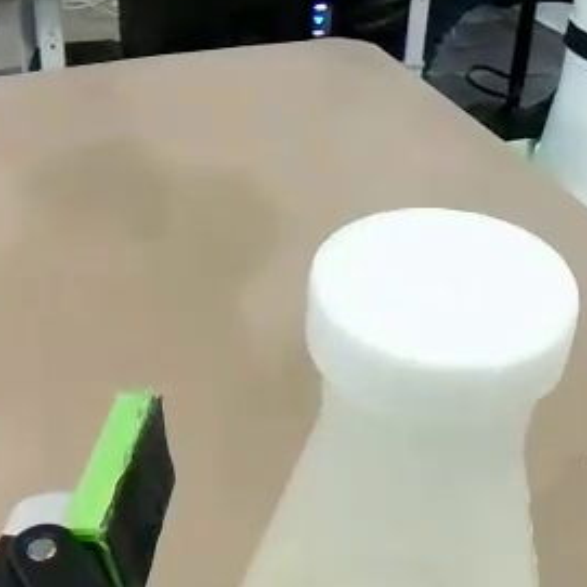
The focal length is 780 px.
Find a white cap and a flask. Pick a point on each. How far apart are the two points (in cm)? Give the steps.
White cap: at (440, 308), depth ≈ 13.7 cm
Flask: at (393, 562), depth ≈ 14.7 cm
Difference in the image plane ≈ 5.5 cm
Depth difference = 14.7 - 13.7 = 1.0 cm
Straight-line distance = sqrt(difference in the image plane^2 + depth difference^2) = sqrt(5.5^2 + 1.0^2) = 5.6 cm
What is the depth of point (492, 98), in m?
2.841
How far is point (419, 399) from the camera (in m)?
0.128
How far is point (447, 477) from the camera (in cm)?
13.6
